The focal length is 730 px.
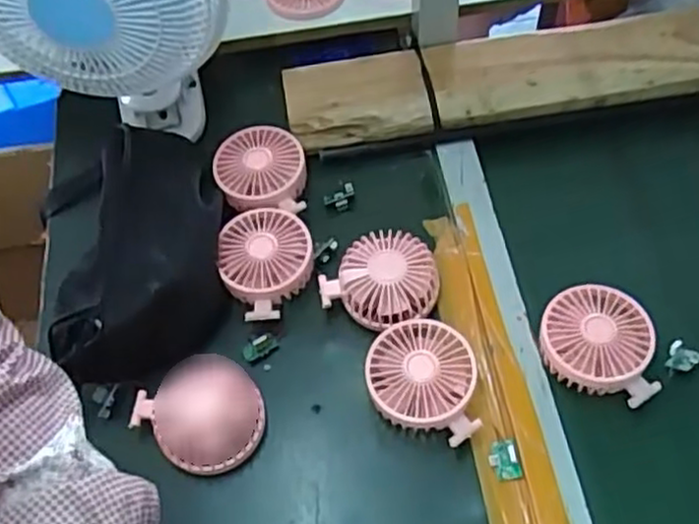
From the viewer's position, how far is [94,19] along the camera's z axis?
56.2 cm

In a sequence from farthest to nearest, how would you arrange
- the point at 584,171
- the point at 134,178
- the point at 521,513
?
the point at 584,171
the point at 134,178
the point at 521,513

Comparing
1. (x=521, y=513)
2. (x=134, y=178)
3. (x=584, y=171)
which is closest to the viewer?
(x=521, y=513)

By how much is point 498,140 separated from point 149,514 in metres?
0.537

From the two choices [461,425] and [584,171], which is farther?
[584,171]

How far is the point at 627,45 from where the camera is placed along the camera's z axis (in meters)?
0.770

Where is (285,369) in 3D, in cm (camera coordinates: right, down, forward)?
(-5.6, 9.6, 64.9)

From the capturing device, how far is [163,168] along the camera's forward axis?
697 millimetres

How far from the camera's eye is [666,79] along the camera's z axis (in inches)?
30.10

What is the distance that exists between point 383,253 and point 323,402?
0.141m

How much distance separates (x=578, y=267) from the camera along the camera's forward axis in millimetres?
671

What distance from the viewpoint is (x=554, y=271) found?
0.670 metres

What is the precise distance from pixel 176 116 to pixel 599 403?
0.515 meters

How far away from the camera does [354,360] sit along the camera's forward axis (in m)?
0.654

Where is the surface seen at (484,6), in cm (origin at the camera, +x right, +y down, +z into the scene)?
(15.5, -29.3, 84.0)

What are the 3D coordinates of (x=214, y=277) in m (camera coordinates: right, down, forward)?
(-0.120, 0.014, 0.652)

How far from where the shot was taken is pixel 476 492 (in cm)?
58.2

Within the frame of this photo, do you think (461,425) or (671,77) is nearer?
(461,425)

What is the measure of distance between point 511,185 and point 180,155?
331 millimetres

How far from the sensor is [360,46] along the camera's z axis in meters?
0.824

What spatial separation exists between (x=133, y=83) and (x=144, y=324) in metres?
0.204

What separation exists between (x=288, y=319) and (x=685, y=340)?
0.345m
